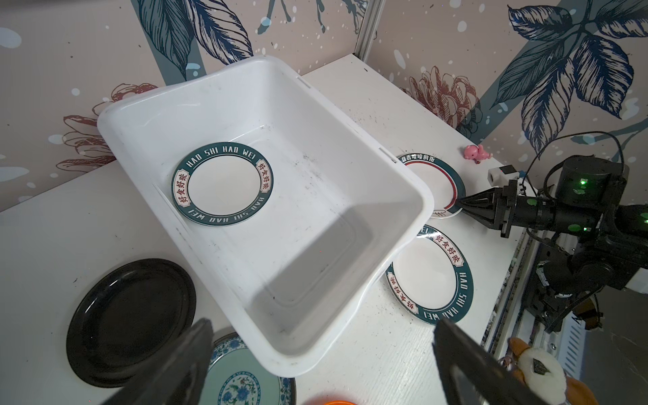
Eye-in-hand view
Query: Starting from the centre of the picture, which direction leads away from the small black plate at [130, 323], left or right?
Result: Right.
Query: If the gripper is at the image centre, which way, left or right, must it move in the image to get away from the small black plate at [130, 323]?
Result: Right.
